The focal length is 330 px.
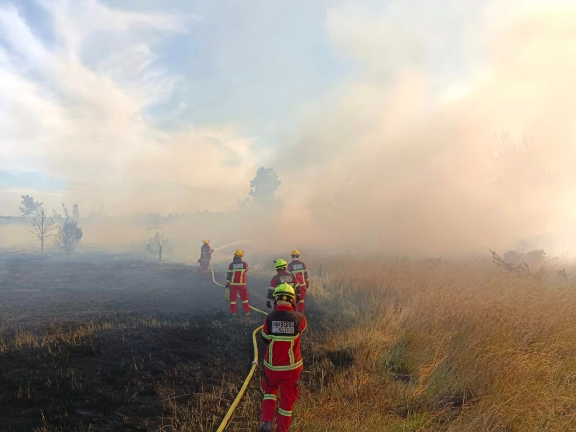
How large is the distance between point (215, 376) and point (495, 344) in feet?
17.1

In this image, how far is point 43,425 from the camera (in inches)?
175

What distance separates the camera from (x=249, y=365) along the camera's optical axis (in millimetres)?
6629

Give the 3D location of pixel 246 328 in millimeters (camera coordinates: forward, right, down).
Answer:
(9023, -1140, 3068)

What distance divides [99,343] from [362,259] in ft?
41.9

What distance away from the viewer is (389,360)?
6.43 m

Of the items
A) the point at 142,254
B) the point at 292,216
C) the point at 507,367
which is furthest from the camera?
the point at 292,216

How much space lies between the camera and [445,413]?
470cm

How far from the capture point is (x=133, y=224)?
70562mm

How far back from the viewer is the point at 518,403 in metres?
4.55

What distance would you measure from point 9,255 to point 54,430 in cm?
3536

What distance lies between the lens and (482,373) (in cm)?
546

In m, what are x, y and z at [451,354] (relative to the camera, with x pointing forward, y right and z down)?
(6.18, 3.05, 2.57)

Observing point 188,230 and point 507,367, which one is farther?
point 188,230

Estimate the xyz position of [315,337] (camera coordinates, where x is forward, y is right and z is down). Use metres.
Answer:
(8.02, 0.66, 2.95)

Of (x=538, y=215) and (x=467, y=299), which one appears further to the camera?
(x=538, y=215)

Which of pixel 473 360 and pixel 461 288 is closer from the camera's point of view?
pixel 473 360

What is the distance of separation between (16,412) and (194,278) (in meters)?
14.6

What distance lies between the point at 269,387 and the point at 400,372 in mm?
2901

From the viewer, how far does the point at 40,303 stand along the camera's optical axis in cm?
1295

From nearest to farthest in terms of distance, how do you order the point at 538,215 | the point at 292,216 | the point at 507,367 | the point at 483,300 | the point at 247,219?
the point at 507,367
the point at 483,300
the point at 538,215
the point at 292,216
the point at 247,219

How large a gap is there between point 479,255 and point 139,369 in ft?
63.8

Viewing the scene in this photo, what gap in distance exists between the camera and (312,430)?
14.3 feet
